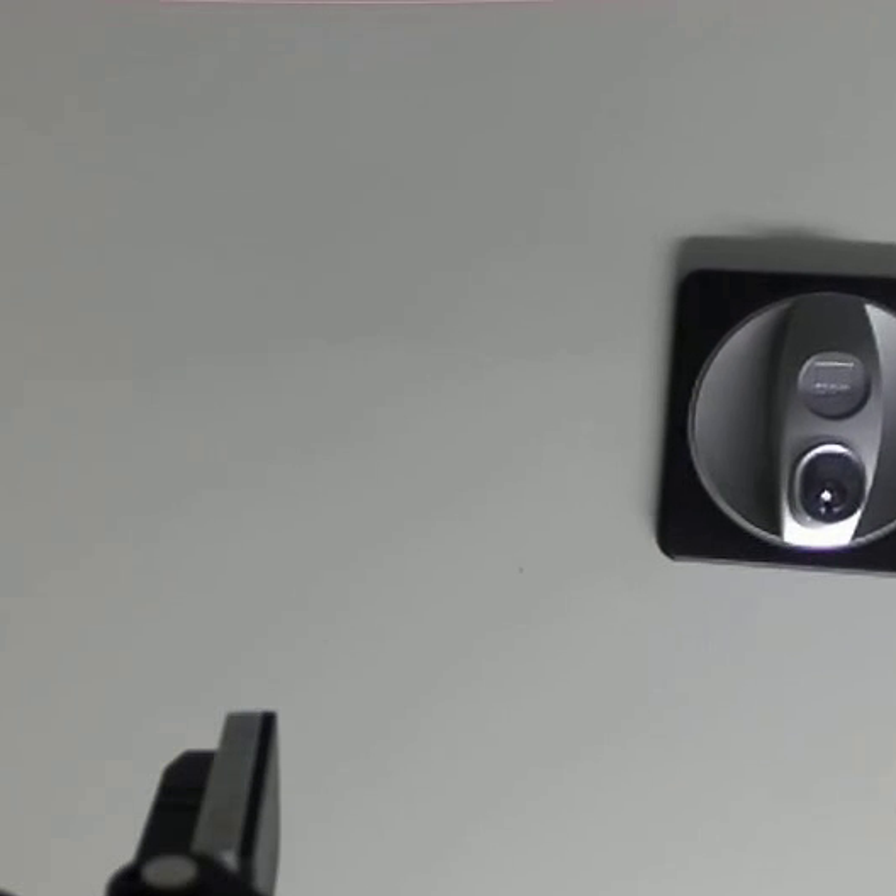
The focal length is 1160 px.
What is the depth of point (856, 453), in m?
0.325
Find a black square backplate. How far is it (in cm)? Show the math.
Pixel: (720, 294)
Edge pixels: (812, 566), (830, 275)
Span in the image = √((830 - 812)² + (566 - 275)²) = 292 px
Physical span ≈ 8.5 cm
Distance from the camera = focal length × physical span / span in the image = 1160 × 8.5 / 292 = 33.8 cm
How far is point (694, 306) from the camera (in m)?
0.341
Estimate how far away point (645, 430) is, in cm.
34.6
